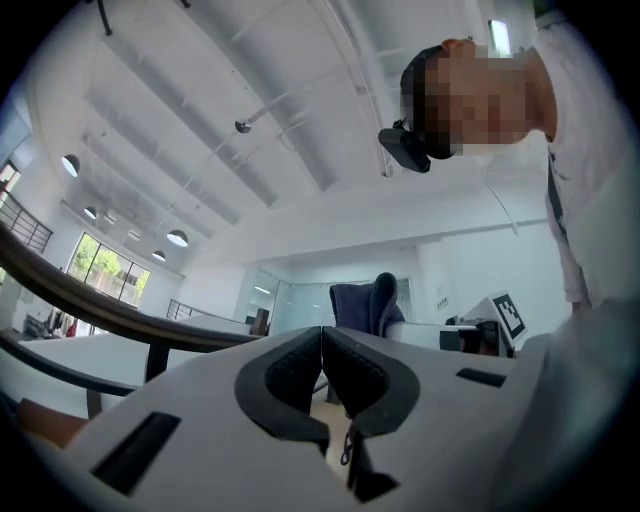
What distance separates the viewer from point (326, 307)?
14.222 feet

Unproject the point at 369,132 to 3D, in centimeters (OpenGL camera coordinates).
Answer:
(80.7, 205.4, -203.4)

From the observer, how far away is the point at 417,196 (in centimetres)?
227.6

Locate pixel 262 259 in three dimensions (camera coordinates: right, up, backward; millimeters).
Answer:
(-1318, -74, -3299)

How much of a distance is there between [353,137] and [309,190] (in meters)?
1.589

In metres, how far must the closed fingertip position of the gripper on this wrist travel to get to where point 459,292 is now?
2.325

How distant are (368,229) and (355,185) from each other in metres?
1.256

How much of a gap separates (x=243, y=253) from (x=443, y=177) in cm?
480.5

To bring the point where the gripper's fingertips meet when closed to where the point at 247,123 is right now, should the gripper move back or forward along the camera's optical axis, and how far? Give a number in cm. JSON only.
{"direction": "forward", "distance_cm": 143.0}

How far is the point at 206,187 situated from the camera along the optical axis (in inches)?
132.62

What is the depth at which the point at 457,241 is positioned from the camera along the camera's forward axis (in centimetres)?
176.5

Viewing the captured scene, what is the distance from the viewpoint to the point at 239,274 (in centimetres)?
356.7

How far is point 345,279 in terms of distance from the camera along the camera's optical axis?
170.63 inches

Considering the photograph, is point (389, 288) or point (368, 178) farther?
point (368, 178)

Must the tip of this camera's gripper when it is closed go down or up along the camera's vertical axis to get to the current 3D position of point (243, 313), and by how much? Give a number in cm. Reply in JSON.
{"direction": "down", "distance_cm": 136.0}

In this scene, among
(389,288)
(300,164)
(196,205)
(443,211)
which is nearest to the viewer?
(389,288)

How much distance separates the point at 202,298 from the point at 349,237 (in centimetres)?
472.6

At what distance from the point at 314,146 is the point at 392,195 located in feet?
5.885

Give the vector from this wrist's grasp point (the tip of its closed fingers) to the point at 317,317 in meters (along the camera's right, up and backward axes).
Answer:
(-0.104, -1.767, -4.190)

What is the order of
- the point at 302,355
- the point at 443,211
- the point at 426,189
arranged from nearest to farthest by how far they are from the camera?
1. the point at 302,355
2. the point at 443,211
3. the point at 426,189

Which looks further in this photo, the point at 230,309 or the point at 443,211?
the point at 230,309

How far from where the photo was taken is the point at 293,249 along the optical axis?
2.965 m

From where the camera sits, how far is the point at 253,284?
12.369 ft

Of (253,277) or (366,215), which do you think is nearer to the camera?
(366,215)

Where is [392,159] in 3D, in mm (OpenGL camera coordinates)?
(1339, 1811, -2394)

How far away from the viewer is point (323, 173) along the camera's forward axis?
316.8 cm

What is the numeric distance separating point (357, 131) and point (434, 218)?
6.523 feet
